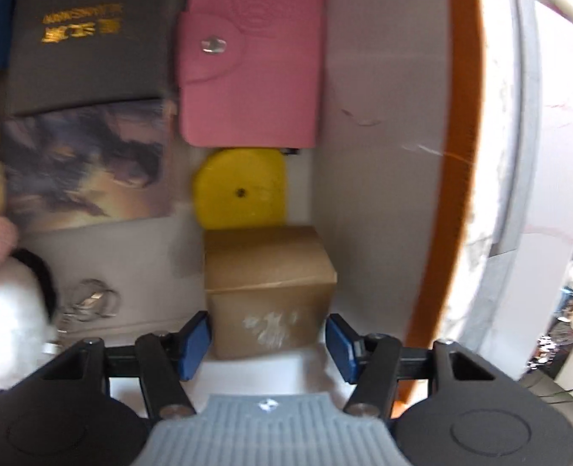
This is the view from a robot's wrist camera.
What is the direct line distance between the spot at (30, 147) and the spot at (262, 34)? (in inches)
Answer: Looks like 5 inches.
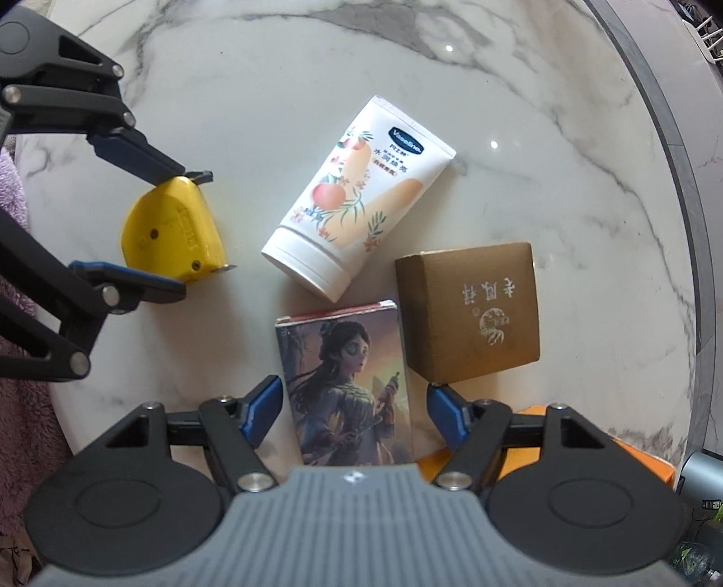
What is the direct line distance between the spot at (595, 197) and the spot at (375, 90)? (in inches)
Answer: Looks like 7 inches.
